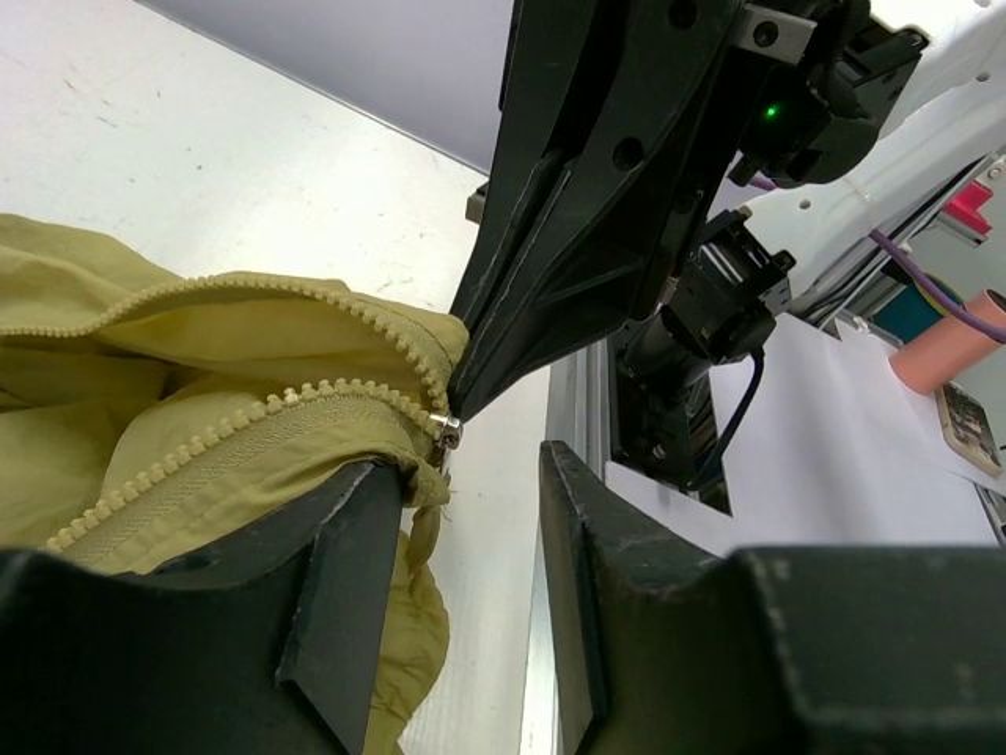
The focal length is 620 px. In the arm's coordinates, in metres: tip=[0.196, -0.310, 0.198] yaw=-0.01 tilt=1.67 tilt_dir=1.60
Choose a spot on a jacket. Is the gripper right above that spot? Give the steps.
Jacket: pixel (205, 338)
Spot straight below the gripper: (445, 486)
Error right in the picture ≈ -0.072 m
Error up in the picture ≈ 0.047 m
Picture right, in the arm's axes = (cos(yaw), sin(yaw)) = (cos(-0.01), sin(-0.01)) = (1.000, -0.010)
Picture up, in the arm's axes = (-sin(yaw), cos(yaw)) = (0.010, 1.000)
Move = error right × picture right + error up × picture up = -0.072 × (1.000, -0.010) + 0.047 × (0.010, 1.000) = (-0.072, 0.048) m
Target = tip + move = (0.196, -0.310) + (-0.072, 0.048) = (0.124, -0.262) m
Distance to move = √((-0.072)² + 0.048²) = 0.087 m
Lined up (within 0.02 m)? 0.087 ≥ 0.02, so no
